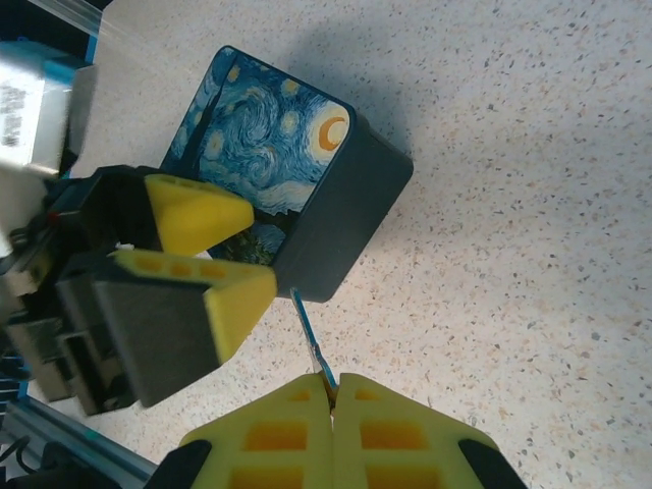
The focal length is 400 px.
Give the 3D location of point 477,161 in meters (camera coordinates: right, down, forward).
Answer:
(0.092, -0.054, 0.245)

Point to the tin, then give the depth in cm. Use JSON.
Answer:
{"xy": [267, 143], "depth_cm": 25.4}

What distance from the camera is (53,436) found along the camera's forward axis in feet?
1.76

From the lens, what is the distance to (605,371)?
0.19 metres

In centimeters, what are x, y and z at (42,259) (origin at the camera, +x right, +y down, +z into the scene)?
(-10.9, 0.4, 15.1)

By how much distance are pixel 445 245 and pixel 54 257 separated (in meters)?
0.20

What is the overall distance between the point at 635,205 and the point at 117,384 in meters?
0.25

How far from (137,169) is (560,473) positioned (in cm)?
27.4

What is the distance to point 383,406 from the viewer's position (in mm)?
74

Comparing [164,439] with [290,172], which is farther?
[164,439]

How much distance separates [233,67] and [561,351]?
0.28 metres

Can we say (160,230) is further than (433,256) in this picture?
No

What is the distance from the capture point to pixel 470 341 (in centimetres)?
22.8

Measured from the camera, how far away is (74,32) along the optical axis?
78.0cm

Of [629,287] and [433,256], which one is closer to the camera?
[629,287]

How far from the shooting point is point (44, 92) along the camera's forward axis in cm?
13.6

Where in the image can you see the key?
(309, 328)

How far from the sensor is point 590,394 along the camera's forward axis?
0.19m

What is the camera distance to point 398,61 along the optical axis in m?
0.30
